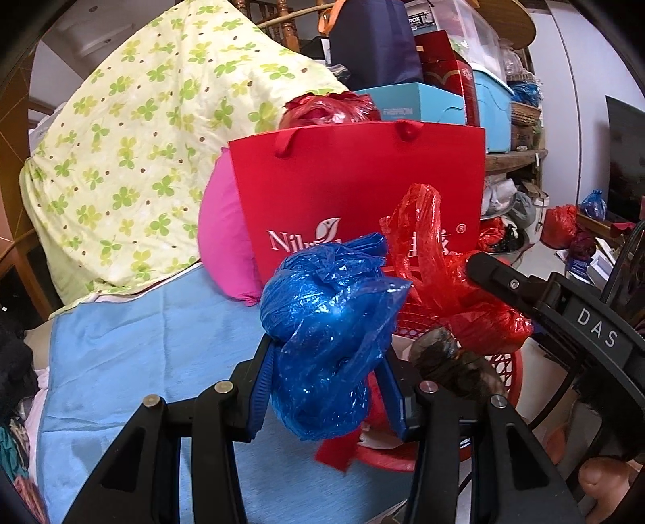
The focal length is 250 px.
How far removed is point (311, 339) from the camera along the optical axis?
9.5 centimetres

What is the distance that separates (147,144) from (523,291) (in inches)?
46.49

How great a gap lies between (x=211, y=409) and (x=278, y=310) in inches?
1.97

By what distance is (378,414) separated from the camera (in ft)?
0.56

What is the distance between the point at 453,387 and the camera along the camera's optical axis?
19.0 cm

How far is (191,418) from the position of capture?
6.4cm

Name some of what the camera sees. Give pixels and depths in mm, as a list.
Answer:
- tall red paper bag [358, 194]: 262 mm
- knotted blue plastic bag [326, 317]: 93 mm
- clover-print quilt [132, 161]: 720 mm

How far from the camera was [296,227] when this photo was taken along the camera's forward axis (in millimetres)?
319

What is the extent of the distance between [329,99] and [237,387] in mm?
500

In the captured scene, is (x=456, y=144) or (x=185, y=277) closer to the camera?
(x=456, y=144)

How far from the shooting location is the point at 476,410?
0.212 ft

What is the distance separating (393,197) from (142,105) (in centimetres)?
111.7

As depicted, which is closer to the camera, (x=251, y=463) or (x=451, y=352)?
(x=451, y=352)

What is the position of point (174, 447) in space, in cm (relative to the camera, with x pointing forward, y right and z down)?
(5.7, -5.0, 5.7)

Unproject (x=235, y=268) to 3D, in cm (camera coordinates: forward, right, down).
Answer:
(50.6, -18.5, -1.9)

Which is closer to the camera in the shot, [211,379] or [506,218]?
[211,379]

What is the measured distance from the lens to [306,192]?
0.914 feet

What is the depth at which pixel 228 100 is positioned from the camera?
55.4 cm
